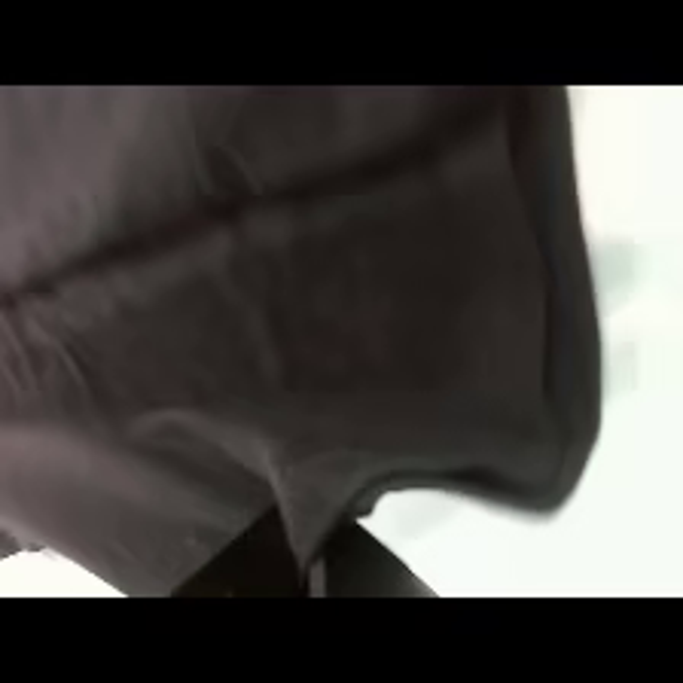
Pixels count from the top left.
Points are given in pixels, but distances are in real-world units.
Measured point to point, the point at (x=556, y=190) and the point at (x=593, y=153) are 1.2 centimetres apart.
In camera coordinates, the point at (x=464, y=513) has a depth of 23.1 centimetres.
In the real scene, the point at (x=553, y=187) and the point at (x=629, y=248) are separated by 2.4 centimetres, point to point.
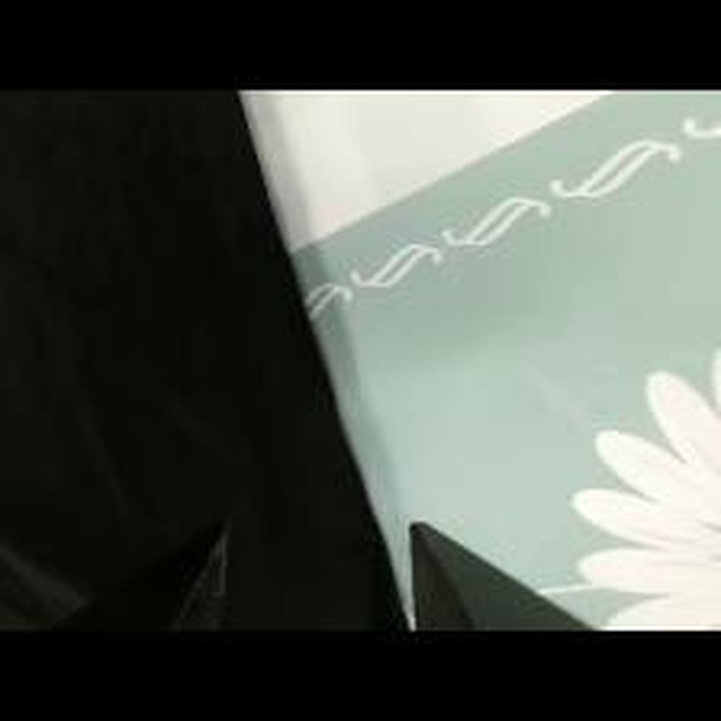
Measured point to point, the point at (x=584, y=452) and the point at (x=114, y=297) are 18.3 centimetres apart.
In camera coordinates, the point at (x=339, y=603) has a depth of 27.7 centimetres.
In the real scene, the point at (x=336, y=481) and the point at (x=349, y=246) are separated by 8.5 centimetres, point to point.
